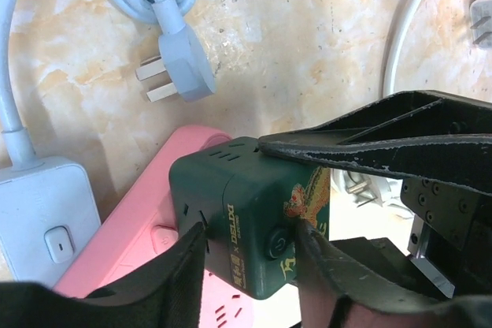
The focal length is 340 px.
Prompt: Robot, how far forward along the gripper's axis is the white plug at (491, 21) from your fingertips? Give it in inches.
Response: 7.3 in.

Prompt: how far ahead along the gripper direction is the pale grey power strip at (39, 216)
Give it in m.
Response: 0.009 m.

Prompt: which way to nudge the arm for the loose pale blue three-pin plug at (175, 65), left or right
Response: Left.

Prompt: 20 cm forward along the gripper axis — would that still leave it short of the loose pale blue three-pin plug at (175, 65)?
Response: Nope.

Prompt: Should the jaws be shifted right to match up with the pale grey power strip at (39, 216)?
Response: Nope.

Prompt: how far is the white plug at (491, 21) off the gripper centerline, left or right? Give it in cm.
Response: Right: 18.8 cm.

